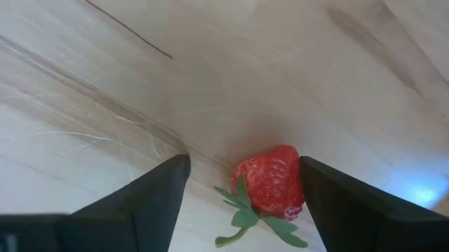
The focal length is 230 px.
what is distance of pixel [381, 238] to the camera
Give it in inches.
2.5 inches.
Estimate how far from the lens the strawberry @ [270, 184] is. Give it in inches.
3.8 inches.
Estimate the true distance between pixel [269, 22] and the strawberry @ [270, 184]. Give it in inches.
2.5 inches.
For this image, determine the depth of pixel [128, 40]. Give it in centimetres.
7.3 centimetres.
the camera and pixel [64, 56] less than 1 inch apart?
Nope.
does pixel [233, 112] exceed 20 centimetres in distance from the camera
Nope.
